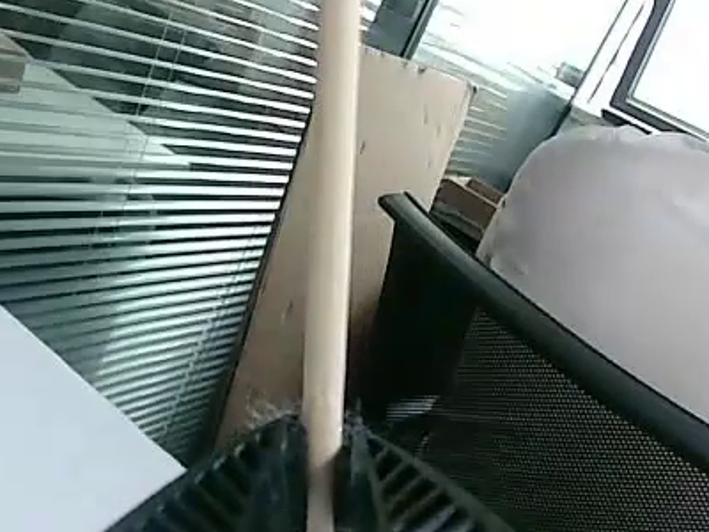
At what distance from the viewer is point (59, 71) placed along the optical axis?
90.6 centimetres

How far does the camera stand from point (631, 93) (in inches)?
91.64

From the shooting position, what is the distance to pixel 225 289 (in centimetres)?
127.9

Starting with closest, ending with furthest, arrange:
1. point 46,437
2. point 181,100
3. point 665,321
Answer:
1. point 46,437
2. point 665,321
3. point 181,100

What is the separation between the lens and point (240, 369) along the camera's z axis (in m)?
1.310

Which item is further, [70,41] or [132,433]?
[70,41]

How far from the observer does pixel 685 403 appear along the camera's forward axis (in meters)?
0.694

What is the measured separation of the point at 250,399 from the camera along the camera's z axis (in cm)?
132.9

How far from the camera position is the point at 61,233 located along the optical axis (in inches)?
39.27

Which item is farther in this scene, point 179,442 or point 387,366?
point 179,442

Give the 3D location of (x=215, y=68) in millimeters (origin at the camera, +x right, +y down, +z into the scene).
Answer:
(-183, -260, 1071)

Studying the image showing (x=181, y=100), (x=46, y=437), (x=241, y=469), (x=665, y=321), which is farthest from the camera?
(x=181, y=100)

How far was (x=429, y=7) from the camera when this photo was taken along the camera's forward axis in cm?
139.0

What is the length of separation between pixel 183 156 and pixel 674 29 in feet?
5.722

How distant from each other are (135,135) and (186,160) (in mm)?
97

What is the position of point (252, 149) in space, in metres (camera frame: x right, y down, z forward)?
(-0.150, -0.170, 1.186)

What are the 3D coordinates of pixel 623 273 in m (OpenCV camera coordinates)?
(0.245, 0.008, 0.731)

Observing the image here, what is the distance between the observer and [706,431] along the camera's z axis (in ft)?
1.623

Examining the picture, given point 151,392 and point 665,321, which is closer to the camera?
point 665,321

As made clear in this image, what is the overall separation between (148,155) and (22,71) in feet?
0.684

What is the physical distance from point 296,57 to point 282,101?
0.216ft

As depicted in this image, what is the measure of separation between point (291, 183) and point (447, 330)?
0.574m

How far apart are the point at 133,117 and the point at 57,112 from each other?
104 millimetres
